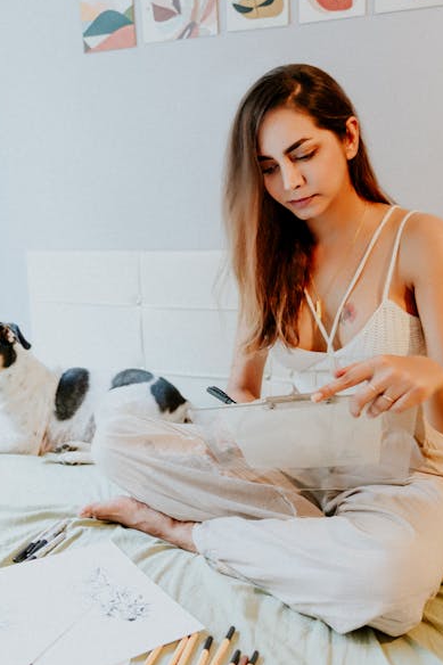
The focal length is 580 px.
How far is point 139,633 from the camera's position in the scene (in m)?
0.80

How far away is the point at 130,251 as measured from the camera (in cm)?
184

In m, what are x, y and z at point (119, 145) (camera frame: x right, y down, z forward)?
(-0.32, -0.59, 1.79)

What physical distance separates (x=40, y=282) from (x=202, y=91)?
823 millimetres

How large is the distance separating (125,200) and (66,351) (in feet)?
1.79

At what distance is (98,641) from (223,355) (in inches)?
40.3

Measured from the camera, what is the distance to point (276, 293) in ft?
3.75

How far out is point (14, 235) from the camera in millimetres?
2023

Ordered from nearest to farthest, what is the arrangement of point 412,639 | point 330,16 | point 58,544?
point 412,639, point 58,544, point 330,16

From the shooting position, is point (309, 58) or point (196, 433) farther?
point (309, 58)

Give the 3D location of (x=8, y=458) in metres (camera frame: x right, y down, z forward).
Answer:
(-0.54, 0.32, 1.49)

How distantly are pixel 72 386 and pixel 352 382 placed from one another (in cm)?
106

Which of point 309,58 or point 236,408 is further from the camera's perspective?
point 309,58

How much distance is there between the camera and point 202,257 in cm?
171

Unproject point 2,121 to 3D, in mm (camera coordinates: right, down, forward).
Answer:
(-741, -716, 1932)

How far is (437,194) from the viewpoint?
1498 millimetres

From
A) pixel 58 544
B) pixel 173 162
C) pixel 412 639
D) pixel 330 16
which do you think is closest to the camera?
pixel 412 639

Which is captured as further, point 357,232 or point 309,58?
point 309,58

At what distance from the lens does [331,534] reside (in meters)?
0.87

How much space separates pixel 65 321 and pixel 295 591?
1310 millimetres

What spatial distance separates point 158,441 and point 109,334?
729 mm

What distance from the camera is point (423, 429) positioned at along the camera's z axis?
1.01 m

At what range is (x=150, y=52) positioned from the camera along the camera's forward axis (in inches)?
66.3
